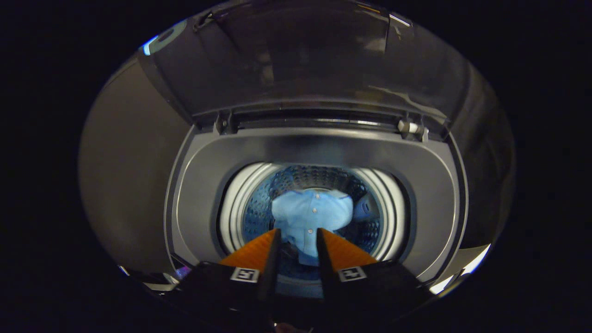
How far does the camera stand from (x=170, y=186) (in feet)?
0.488

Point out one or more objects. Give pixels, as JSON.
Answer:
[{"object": "open top-loading washing machine", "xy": [319, 152]}, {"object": "light blue shirt", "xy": [312, 215]}, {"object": "washing machine lid", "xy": [305, 55]}]
